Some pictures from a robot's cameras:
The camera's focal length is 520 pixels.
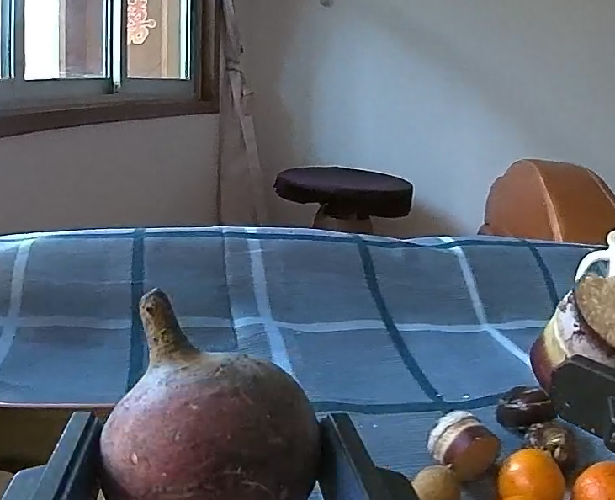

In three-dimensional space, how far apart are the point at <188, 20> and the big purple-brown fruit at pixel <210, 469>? 2.473 metres
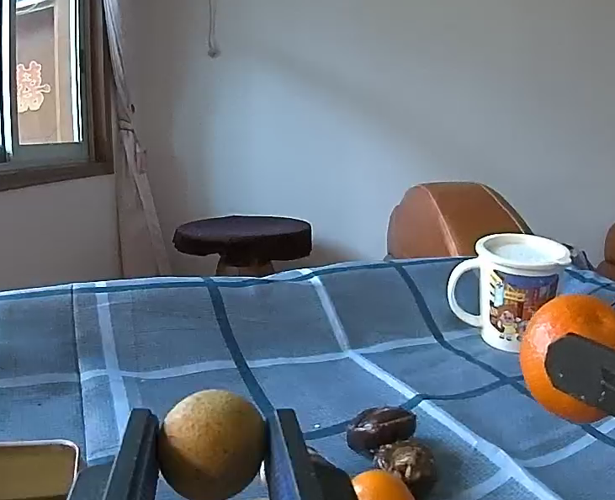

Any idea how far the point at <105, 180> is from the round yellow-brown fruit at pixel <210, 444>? 2.454 metres
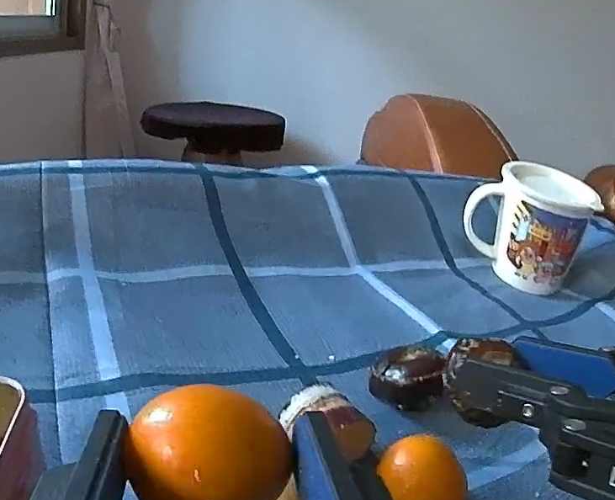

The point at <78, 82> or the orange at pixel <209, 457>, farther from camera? the point at <78, 82>
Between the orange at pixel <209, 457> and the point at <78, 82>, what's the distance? 2.445 metres
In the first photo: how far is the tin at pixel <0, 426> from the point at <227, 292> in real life 0.235 metres
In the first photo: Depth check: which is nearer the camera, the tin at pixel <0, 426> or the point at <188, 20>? the tin at pixel <0, 426>
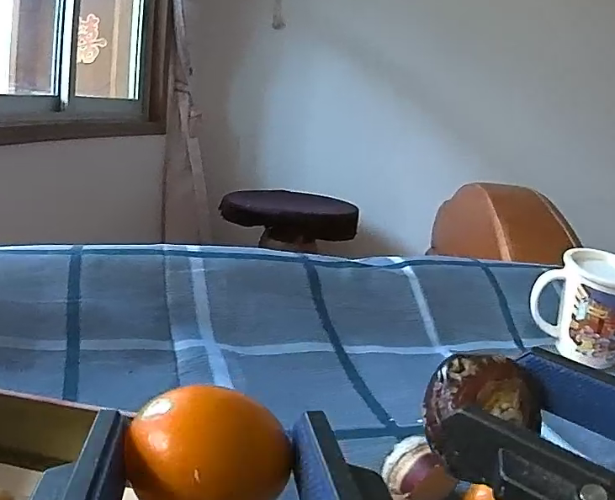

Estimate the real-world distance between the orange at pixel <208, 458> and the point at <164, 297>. 0.323 metres
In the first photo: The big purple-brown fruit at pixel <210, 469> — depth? 0.087 metres
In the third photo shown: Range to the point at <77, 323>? 0.274 metres
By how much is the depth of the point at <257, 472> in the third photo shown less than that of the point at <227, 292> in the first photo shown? 0.328 metres
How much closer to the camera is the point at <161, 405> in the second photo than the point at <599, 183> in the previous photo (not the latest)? 1.960 metres
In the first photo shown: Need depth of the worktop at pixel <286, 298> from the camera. 0.434 metres
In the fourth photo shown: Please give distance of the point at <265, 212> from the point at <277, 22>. 1.091 metres
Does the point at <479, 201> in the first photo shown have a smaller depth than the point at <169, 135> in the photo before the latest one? no
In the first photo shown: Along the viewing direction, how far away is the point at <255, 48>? 2.649 metres
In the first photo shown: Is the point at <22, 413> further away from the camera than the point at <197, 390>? yes
